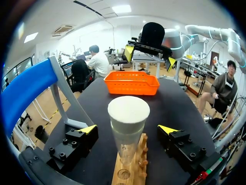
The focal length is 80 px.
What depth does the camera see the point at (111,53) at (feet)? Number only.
7.1
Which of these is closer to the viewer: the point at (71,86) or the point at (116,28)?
point at (71,86)
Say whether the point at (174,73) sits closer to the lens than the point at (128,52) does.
No
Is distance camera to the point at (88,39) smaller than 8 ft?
No
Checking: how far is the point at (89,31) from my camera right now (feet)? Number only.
11.9
